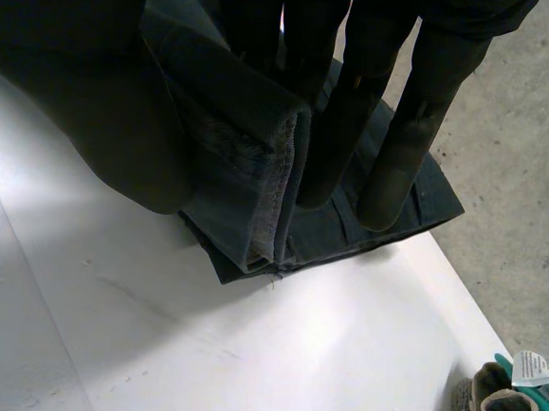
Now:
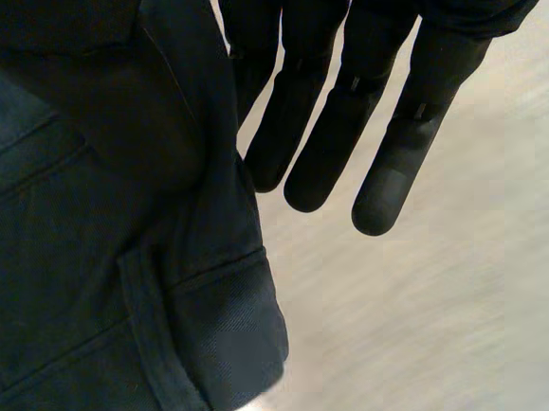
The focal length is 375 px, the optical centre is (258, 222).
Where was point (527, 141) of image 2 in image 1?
out of view
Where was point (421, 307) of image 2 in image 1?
out of view
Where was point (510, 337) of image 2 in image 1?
out of view
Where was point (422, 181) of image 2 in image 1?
out of view
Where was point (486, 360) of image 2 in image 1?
out of view
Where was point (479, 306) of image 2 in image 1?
out of view
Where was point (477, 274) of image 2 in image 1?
out of view
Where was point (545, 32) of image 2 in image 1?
out of view
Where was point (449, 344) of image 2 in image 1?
out of view
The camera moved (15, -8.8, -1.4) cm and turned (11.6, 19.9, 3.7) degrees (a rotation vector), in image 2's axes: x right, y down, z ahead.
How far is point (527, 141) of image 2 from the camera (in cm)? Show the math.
Match in image 1: out of view, so can't triangulate
Depth ≈ 49.6 cm
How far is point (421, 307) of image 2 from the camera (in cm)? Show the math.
Match in image 1: out of view, so can't triangulate
Depth ≈ 53.4 cm
